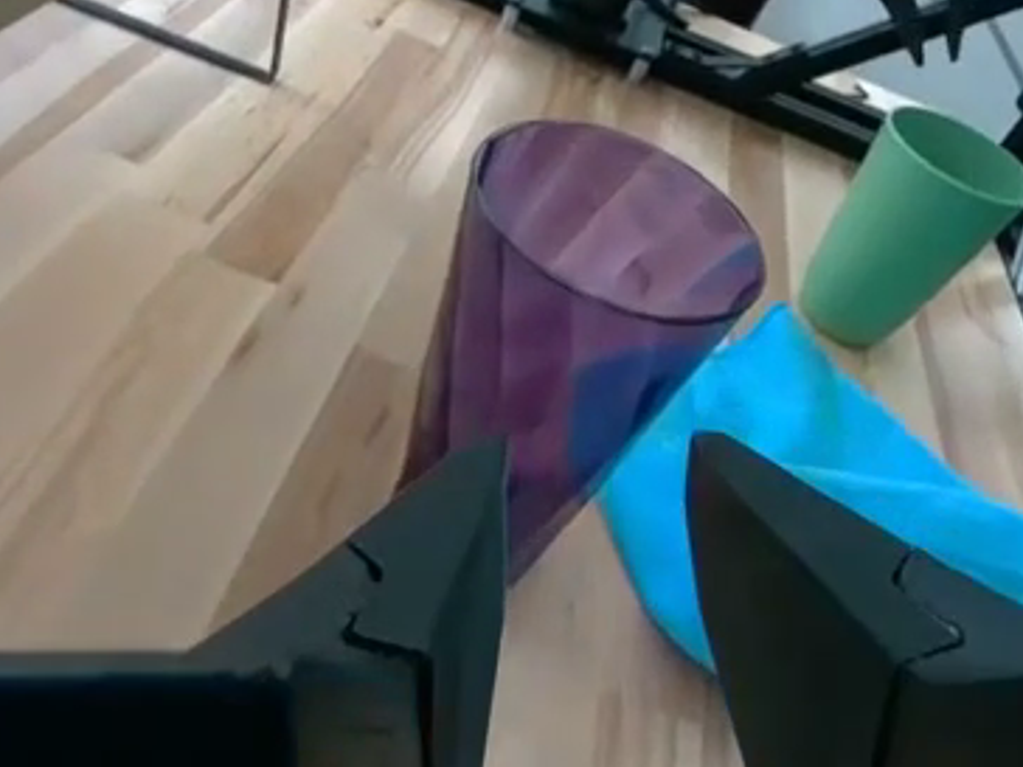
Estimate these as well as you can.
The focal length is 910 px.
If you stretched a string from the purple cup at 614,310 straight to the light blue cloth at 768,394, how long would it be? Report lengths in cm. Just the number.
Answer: 25.2
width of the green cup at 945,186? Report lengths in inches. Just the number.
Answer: 2.8
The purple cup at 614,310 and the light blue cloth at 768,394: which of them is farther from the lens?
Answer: light blue cloth
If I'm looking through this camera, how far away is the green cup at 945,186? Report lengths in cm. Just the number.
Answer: 45.3
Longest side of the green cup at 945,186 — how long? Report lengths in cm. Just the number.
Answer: 13.9
